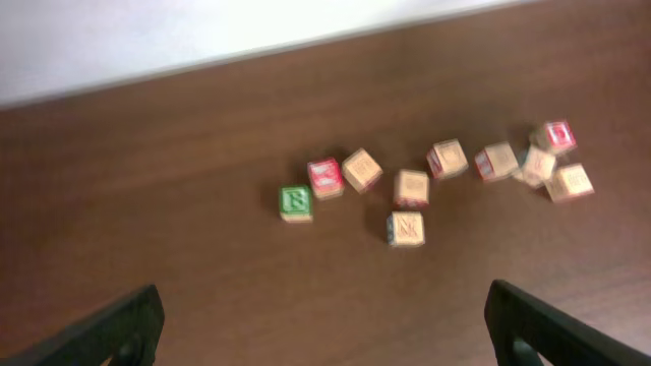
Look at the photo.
1. What's the 3D distance the spot at (200, 229) to the spot at (501, 197)?
A. 0.35 meters
B. 0.73 meters
C. 1.50 meters
A. 0.35 meters
2. Estimate, in the real 3D scene, the distance from the spot at (293, 42) to the spot at (505, 220).
A. 0.35 meters
B. 0.17 meters
C. 0.74 meters
A. 0.35 meters
3. Is the separation between the spot at (309, 333) and the camera under 0.7 meters?
A. Yes
B. No
A. Yes
4. depth of the spot at (505, 220)
A. 0.38 meters
B. 0.19 meters
A. 0.38 meters
5. Need the closer of the spot at (293, 42) and the spot at (200, 229) to the camera.
A. the spot at (200, 229)
B. the spot at (293, 42)
A. the spot at (200, 229)
6. Tell me which of the spot at (80, 284) and the spot at (517, 107) is more distant from the lens.
A. the spot at (80, 284)
B. the spot at (517, 107)
B. the spot at (517, 107)
7. Is the spot at (501, 197) nearer than 0.2 meters to the camera or not?
A. No
B. Yes
A. No
8. Checking: how far is the spot at (80, 284) from the spot at (309, 333)?
A. 0.17 meters
B. 0.25 meters
B. 0.25 meters
